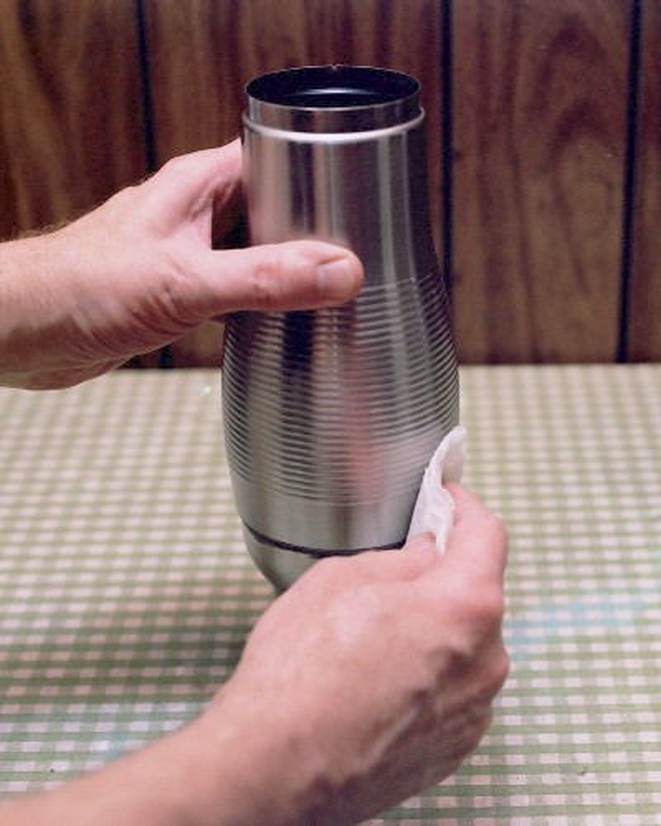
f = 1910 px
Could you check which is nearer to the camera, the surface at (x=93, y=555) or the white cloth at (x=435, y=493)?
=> white cloth at (x=435, y=493)
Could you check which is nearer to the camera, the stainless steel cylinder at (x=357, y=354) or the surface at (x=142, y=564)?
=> stainless steel cylinder at (x=357, y=354)
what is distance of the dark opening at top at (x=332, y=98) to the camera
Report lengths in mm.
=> 741
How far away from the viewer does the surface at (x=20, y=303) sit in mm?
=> 810
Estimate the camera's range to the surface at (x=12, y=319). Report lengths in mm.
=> 818
